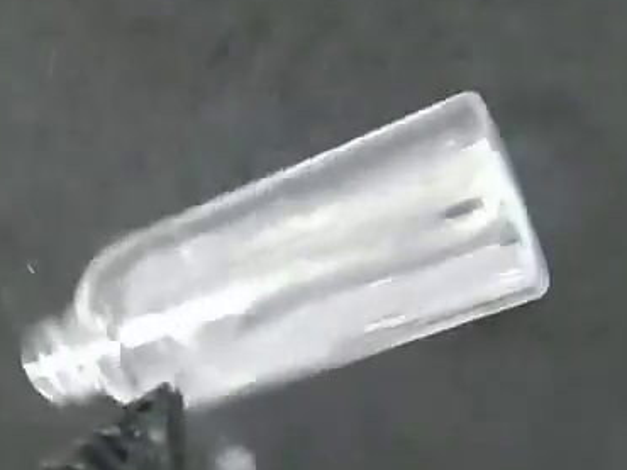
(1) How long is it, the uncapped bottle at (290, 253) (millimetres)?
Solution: It comes to about 133 millimetres.
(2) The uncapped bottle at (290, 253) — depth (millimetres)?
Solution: Somewhere near 186 millimetres.
